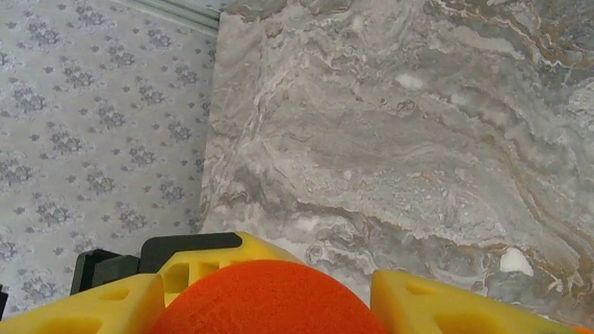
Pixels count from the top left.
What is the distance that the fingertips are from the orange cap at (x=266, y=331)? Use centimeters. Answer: 2.1 centimeters in a straight line.
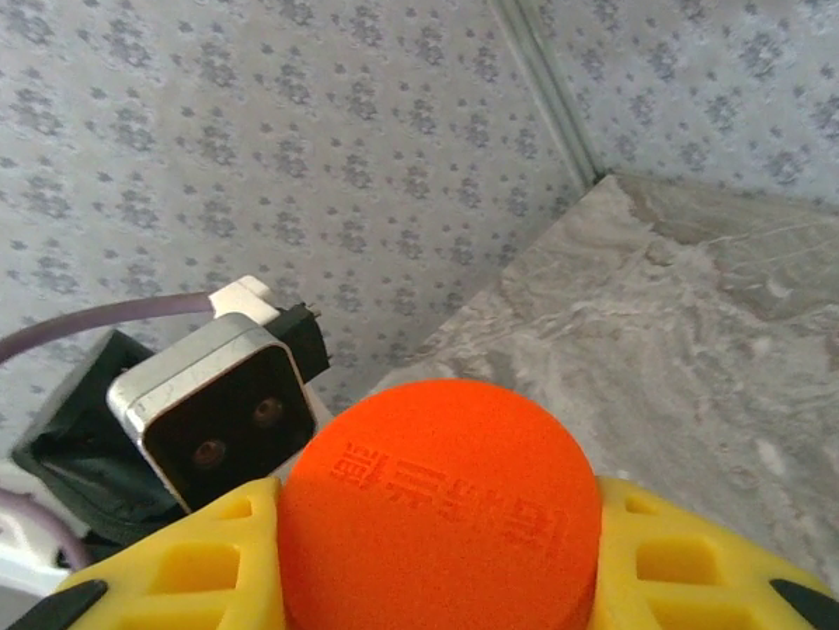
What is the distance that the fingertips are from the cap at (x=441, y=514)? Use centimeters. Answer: 1.5 centimeters in a straight line.
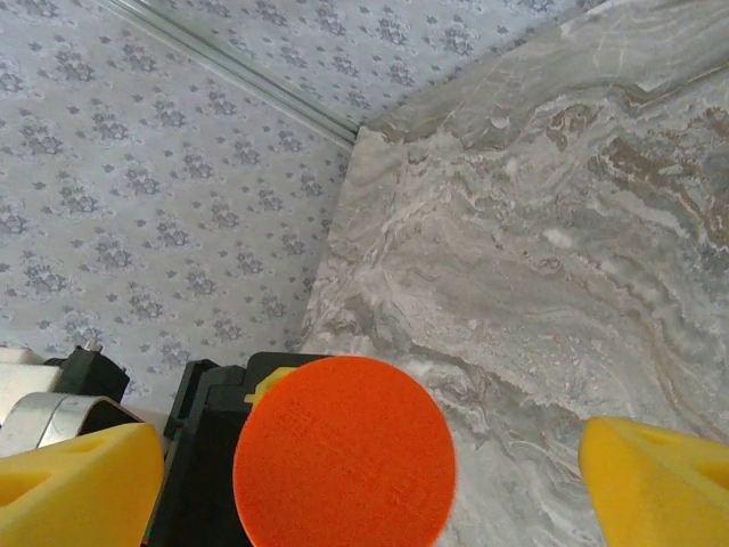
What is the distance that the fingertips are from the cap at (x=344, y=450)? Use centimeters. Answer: 0.6 centimeters in a straight line.
